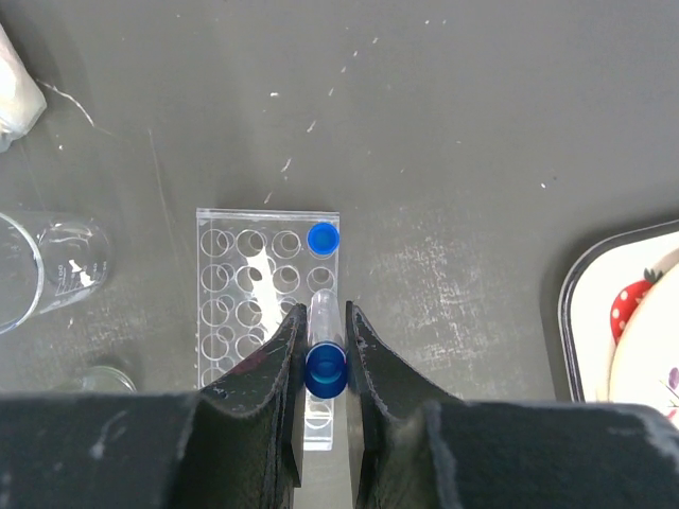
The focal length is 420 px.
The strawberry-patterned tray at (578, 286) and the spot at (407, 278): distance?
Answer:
Straight line: 0.101 m.
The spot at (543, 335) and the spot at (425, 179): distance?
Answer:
Straight line: 0.126 m.
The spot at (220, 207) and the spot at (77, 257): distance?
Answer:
Straight line: 0.080 m.
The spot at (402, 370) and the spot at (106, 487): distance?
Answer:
Straight line: 0.068 m.
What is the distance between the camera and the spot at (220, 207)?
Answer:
About 0.251 m.
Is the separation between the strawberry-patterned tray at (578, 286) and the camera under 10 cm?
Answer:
no
